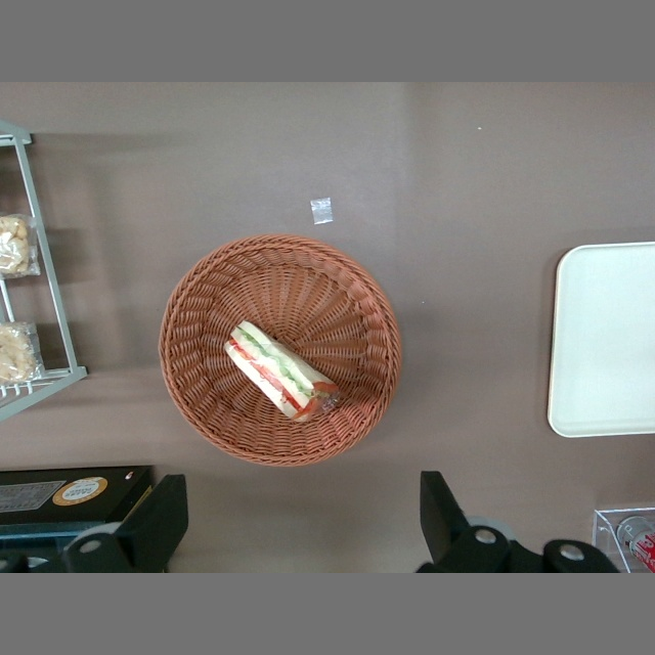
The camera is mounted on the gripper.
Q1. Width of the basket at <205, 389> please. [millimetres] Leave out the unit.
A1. 296

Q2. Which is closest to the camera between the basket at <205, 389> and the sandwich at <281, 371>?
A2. sandwich

